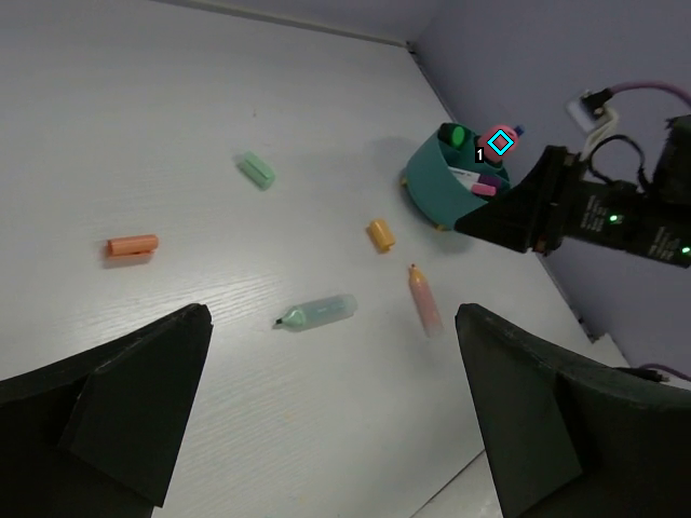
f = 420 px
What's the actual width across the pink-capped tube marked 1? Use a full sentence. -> The real width of the pink-capped tube marked 1 is roughly 53 millimetres.
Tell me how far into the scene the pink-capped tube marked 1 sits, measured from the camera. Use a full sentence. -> From where the picture was taken, the pink-capped tube marked 1 is about 565 millimetres away.
